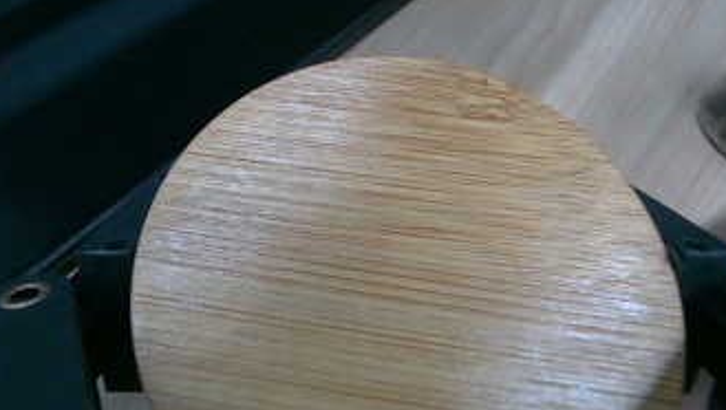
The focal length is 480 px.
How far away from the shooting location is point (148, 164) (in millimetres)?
173

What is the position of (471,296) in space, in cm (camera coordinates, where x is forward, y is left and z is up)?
(6.8, -1.5, -1.3)

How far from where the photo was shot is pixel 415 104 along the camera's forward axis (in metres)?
0.08

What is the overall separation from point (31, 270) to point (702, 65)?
0.31 metres

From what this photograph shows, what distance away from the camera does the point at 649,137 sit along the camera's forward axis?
0.735 feet

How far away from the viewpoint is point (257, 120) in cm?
7.6

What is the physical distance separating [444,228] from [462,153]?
0.01 metres

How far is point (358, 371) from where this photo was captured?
2.57 inches

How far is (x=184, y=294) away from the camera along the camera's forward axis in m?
0.07

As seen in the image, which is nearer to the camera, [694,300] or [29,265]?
[694,300]

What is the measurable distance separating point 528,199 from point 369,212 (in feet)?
0.08

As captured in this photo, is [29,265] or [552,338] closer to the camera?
[552,338]

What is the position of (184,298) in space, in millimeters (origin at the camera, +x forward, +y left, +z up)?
(67, 25, -13)

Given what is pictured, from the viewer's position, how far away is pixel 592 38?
0.25m

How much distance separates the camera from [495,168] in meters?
0.07

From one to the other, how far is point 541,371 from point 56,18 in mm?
235

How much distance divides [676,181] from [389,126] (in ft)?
0.63

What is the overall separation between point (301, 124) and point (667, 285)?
5.9 centimetres

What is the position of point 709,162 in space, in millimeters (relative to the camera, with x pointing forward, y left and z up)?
(222, -156, 20)

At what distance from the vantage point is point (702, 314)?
0.08 m
